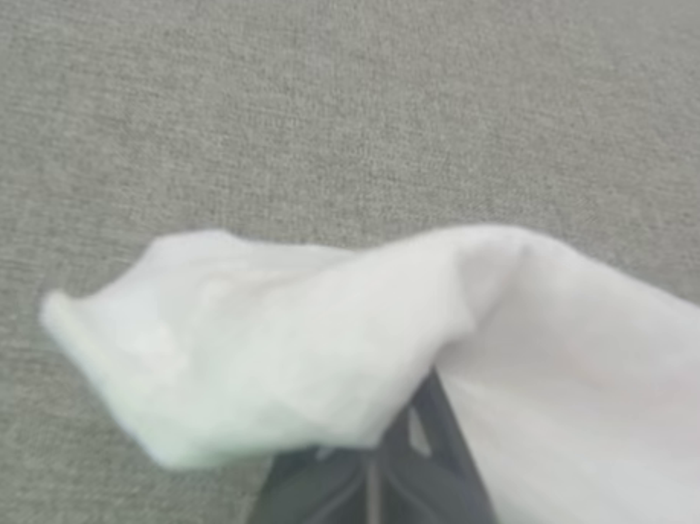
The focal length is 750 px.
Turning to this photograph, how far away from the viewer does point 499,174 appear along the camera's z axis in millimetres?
198

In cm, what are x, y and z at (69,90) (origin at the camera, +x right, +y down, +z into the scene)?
(-6.6, -4.1, 18.5)

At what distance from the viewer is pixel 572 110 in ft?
0.75

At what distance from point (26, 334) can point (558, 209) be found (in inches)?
5.05

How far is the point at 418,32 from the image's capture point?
24.2 centimetres

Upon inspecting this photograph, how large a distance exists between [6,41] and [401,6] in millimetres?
122

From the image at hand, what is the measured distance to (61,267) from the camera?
14.9 cm

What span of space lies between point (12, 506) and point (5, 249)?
0.05 m

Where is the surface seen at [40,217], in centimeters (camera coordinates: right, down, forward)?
(-6.2, -0.9, 15.6)

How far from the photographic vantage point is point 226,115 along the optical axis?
0.625 ft

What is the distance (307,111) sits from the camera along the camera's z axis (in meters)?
0.20

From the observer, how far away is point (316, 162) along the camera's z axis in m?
0.19

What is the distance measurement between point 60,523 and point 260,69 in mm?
132

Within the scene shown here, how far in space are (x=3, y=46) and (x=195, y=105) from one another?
4.9 centimetres

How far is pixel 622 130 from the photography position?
22.9cm

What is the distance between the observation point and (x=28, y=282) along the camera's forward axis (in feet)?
0.48

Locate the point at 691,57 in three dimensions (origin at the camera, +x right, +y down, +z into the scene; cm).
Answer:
(12.9, -7.8, 27.9)
